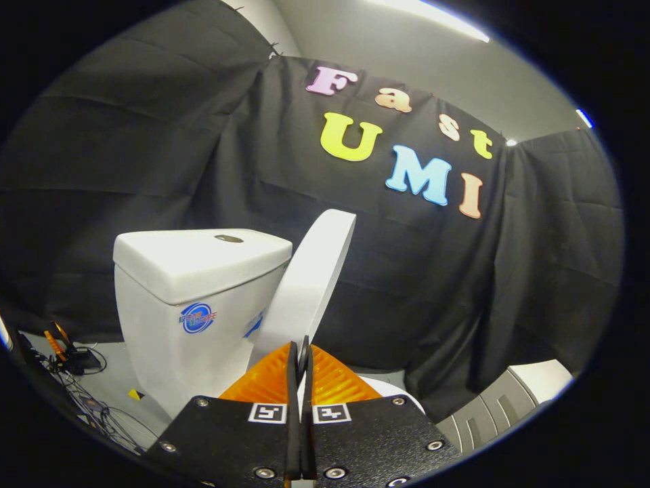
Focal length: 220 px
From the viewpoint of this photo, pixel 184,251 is 198 mm away.
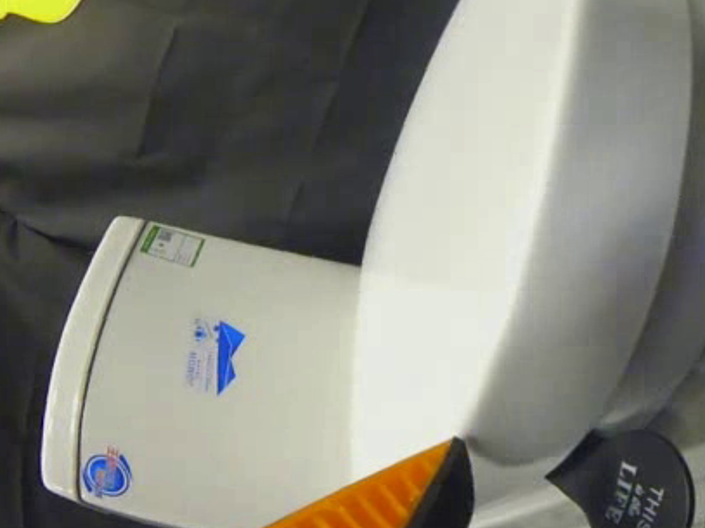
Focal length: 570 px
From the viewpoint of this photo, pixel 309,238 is 1257 mm away.
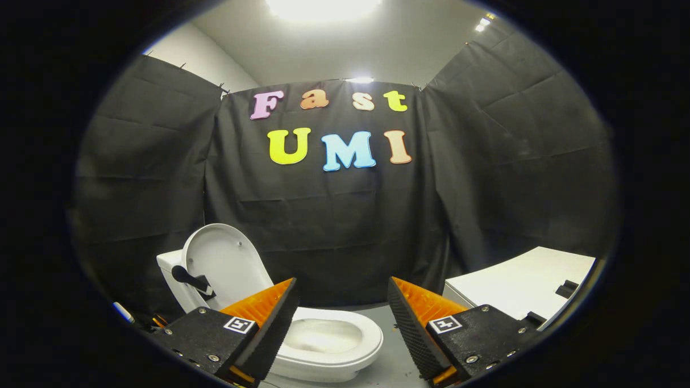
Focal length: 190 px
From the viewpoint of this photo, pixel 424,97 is 1316 mm away.
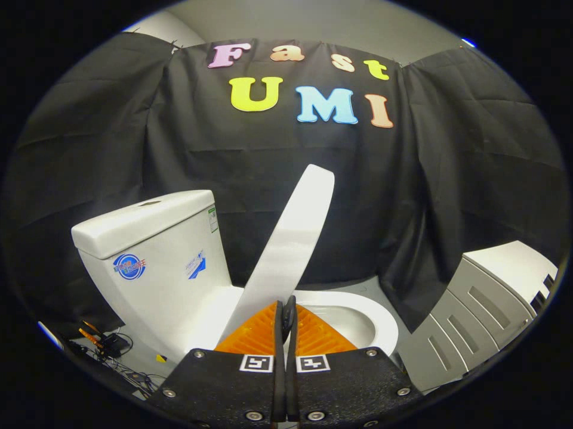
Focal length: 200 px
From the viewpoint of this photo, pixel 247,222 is 1042 mm away.
